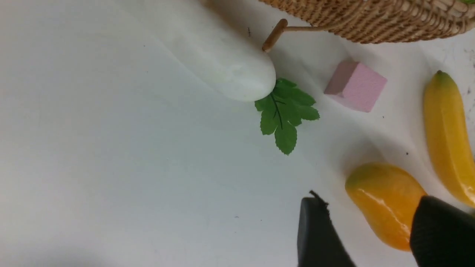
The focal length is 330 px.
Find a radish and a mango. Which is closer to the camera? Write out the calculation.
Radish: at (223, 63), depth ≈ 26.0 cm
Mango: at (382, 200), depth ≈ 31.4 cm
Comparison: 26.0 < 31.4
Closer: radish
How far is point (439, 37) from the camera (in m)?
0.246
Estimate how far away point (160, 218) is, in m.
0.318
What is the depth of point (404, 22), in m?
0.240
